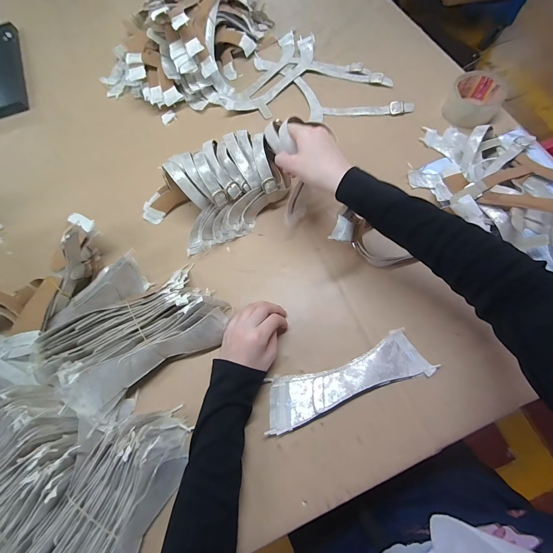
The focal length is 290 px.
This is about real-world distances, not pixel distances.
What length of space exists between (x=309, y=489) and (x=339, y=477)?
4.0 centimetres

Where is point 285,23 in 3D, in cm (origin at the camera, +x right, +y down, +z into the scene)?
(2.2, -59.7, 68.9)

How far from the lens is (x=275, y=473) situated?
0.369 metres

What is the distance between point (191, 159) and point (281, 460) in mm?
454

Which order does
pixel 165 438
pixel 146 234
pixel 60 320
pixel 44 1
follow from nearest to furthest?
1. pixel 165 438
2. pixel 60 320
3. pixel 146 234
4. pixel 44 1

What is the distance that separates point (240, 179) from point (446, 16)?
1.986 m

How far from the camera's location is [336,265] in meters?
0.471

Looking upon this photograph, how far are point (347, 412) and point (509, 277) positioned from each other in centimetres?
25.0

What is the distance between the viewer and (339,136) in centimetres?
58.0

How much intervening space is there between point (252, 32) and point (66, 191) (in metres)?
0.524

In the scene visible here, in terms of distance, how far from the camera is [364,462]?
1.209ft

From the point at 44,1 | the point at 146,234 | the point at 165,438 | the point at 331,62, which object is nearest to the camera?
the point at 165,438

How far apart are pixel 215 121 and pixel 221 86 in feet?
0.282

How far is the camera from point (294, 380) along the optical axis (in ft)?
1.335

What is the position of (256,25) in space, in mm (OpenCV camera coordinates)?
(-46, -583, 677)

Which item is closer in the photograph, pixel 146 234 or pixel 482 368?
pixel 482 368

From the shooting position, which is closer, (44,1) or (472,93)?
(472,93)

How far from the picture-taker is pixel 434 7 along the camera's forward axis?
1628 mm

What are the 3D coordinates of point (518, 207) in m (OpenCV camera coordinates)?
(0.352, -0.101, 0.425)

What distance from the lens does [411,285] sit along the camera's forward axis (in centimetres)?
44.9

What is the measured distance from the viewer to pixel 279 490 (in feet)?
1.186

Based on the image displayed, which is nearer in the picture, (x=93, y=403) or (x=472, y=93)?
(x=93, y=403)

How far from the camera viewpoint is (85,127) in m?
0.616
